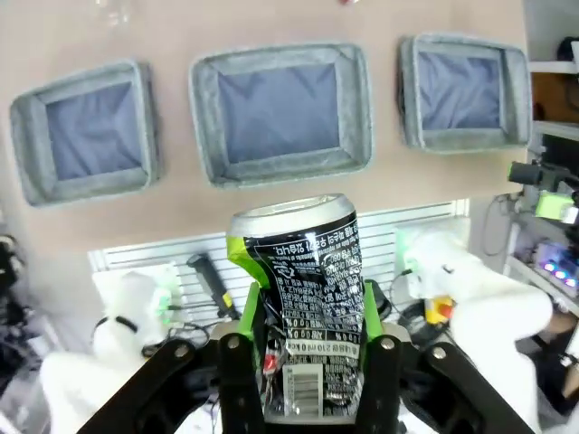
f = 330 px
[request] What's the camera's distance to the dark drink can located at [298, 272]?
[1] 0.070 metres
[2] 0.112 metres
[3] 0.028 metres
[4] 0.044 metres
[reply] [2] 0.112 metres
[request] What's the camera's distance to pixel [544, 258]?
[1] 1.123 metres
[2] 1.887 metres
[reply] [2] 1.887 metres
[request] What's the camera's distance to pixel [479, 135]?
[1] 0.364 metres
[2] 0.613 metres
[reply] [2] 0.613 metres
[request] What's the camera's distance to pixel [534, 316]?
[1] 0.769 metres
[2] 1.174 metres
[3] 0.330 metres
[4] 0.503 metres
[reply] [4] 0.503 metres
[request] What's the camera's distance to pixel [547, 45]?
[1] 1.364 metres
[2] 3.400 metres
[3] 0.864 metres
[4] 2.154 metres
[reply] [1] 1.364 metres
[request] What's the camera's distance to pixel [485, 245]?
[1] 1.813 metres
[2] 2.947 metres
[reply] [1] 1.813 metres
